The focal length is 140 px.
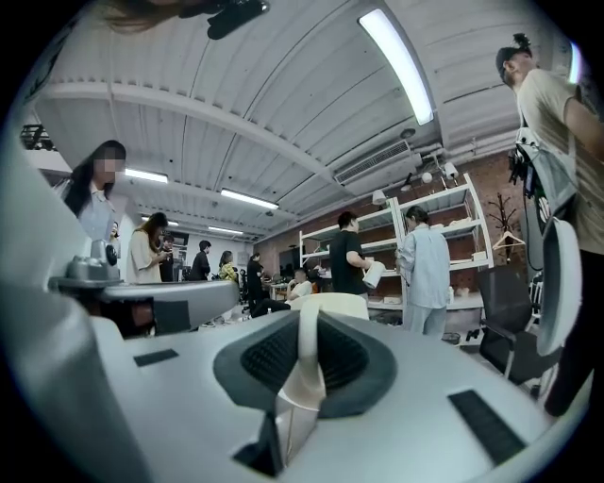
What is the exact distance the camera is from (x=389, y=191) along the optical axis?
8.348ft

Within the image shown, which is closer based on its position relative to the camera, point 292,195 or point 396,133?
point 396,133

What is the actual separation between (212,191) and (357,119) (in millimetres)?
3419

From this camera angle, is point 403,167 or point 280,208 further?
point 280,208

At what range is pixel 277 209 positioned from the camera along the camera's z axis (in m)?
4.30

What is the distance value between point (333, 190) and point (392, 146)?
1787mm

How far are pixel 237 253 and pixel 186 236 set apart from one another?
247.2 cm

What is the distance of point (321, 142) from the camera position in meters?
2.00

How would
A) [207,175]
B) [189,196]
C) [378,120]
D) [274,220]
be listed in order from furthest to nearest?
1. [274,220]
2. [189,196]
3. [207,175]
4. [378,120]

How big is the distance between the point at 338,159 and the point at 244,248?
5712 millimetres

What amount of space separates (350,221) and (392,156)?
137.0cm

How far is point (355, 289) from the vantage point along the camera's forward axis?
1.33 meters

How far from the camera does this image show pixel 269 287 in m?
4.46

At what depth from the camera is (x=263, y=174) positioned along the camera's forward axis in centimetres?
269.5

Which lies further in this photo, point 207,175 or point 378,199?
point 207,175

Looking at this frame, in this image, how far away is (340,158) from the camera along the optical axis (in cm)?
205.8

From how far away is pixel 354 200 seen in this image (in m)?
3.06

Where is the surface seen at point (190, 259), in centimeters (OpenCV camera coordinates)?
(-502.8, 85.4, 520.2)

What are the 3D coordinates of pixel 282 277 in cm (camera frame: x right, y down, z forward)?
(-72.7, 119.6, 442.4)

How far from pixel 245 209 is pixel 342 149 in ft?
11.16

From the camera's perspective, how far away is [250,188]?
3.15 m

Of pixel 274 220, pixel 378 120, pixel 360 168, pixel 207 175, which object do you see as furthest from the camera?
pixel 274 220

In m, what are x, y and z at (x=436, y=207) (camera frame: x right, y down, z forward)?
(1.968, -0.501, 1.668)
